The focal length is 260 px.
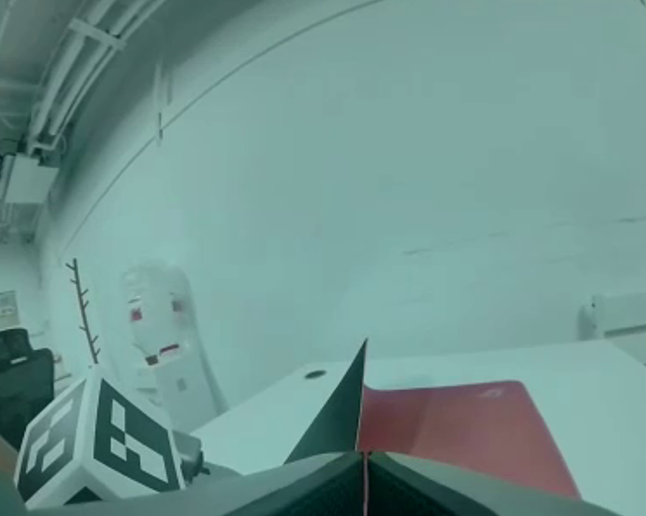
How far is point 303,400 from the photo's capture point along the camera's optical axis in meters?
0.53

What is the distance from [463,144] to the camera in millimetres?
750

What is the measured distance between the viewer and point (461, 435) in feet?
0.86

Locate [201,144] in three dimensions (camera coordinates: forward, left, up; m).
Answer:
(1.270, 0.596, 0.565)

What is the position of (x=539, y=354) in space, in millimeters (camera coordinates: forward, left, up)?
(437, -487, -198)

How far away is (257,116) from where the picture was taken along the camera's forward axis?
112.0cm

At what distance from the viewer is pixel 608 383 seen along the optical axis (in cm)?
23.6

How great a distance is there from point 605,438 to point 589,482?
83 mm

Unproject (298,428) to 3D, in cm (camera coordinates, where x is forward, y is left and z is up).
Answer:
(40.4, 5.4, -29.7)

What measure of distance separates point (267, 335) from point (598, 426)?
1052 millimetres

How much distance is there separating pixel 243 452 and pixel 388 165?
0.87m

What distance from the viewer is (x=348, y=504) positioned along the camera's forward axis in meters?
0.07

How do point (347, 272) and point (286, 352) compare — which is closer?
point (347, 272)

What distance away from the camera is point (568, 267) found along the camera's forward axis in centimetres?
57.9

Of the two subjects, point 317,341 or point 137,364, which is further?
point 137,364

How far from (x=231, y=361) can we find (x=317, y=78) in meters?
1.24

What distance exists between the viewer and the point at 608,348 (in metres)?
0.34

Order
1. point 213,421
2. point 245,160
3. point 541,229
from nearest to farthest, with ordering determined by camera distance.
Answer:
point 213,421 → point 541,229 → point 245,160

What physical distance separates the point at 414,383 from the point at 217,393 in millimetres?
1094

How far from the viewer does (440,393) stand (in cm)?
39.6

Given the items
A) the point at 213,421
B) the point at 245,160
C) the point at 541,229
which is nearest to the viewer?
the point at 213,421

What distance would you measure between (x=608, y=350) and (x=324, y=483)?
672 millimetres
